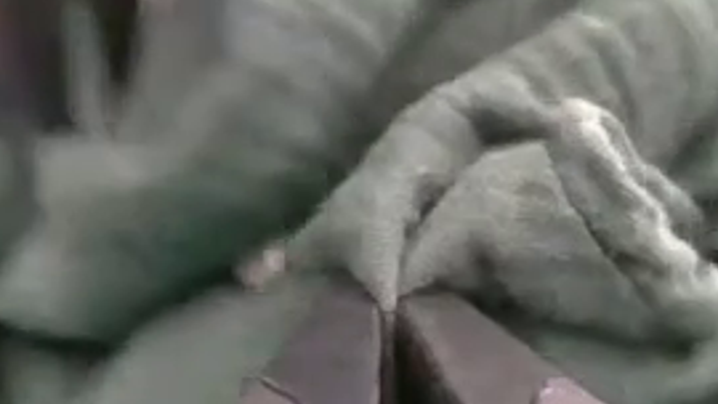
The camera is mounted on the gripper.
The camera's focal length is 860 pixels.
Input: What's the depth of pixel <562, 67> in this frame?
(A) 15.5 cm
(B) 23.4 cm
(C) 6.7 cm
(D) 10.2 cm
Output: D
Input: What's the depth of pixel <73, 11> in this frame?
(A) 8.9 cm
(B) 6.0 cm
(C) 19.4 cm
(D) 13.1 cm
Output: D
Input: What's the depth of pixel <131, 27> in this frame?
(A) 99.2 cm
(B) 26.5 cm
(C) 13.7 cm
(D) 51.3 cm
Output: C
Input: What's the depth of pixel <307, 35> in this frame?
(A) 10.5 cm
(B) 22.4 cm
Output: A
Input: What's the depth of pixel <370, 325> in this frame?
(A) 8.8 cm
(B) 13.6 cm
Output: A
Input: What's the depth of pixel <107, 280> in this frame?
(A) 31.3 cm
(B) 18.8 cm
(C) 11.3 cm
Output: C
